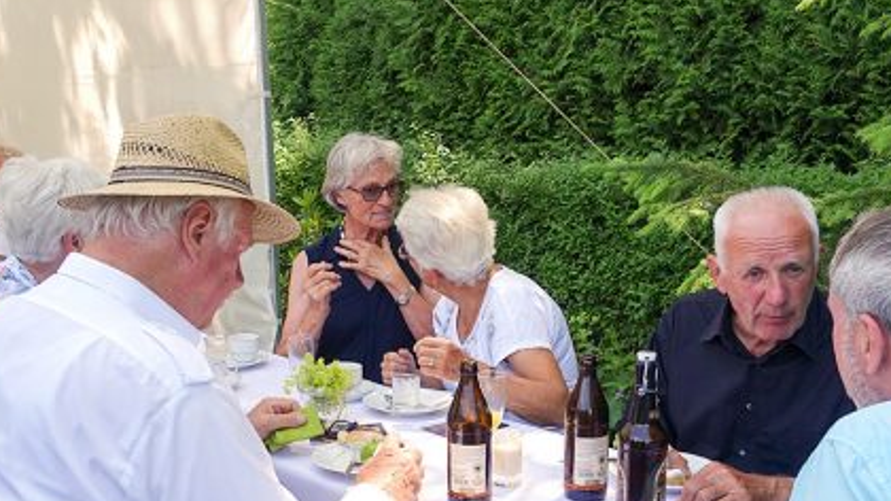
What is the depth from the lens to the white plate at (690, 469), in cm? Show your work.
Edges: (668, 490), (703, 456)
Physical size parallel to the image plane ≈ 10.6 cm
Apparent size = √((703 − 668)² + (490 − 456)²) = 49 px
Focal length ≈ 990 px
Depth = focal length × physical size / apparent size = 990 × 10.6 / 49 = 214.2 cm
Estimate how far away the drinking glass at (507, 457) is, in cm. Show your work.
Edges: (507, 426), (507, 488)
Physical size parallel to the image plane ≈ 13.5 cm
Apparent size = 488 − 426 = 62 px
Depth = focal length × physical size / apparent size = 990 × 13.5 / 62 = 215.6 cm
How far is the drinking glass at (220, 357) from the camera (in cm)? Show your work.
Edges: (211, 332), (227, 387)
Physical size parallel to the image plane ≈ 20.1 cm
Apparent size = √((227 − 211)² + (387 − 332)²) = 57 px
Depth = focal length × physical size / apparent size = 990 × 20.1 / 57 = 349.1 cm
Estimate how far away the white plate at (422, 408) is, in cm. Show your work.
Edges: (363, 399), (449, 404)
Physical size parallel to the image plane ≈ 25.0 cm
Apparent size = √((449 − 363)² + (404 − 399)²) = 86 px
Depth = focal length × physical size / apparent size = 990 × 25.0 / 86 = 287.8 cm
